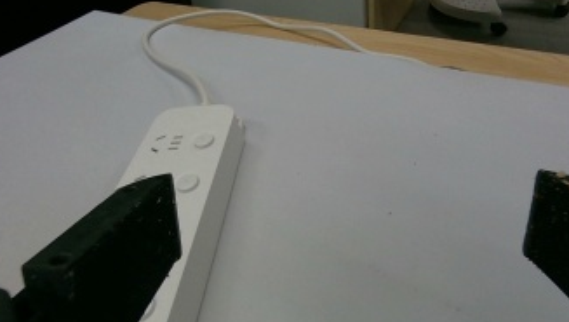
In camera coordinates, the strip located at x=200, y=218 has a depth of 9.0 in.
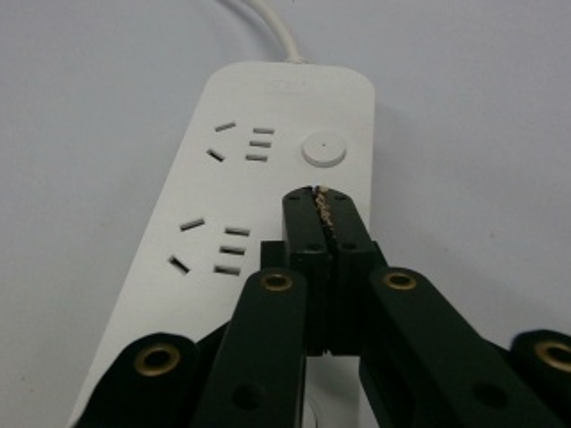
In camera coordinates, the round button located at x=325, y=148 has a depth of 5.2 in.
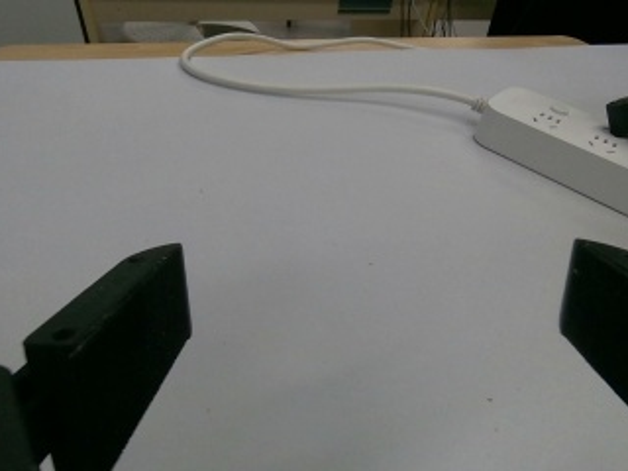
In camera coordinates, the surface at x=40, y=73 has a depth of 14.2 in.
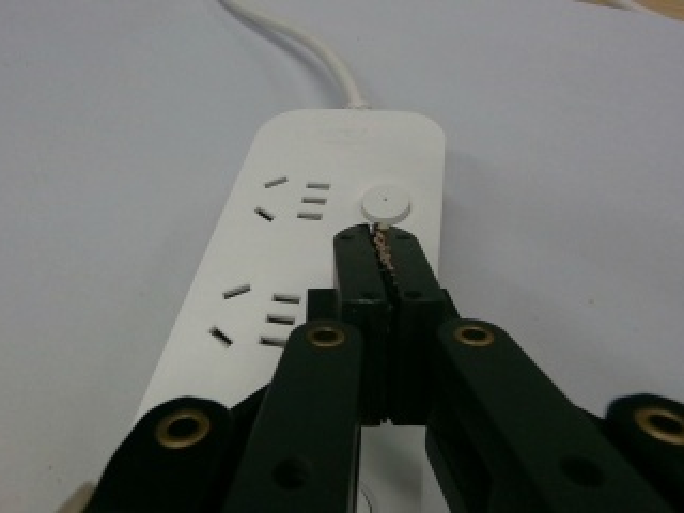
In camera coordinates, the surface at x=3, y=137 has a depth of 9.6 in.
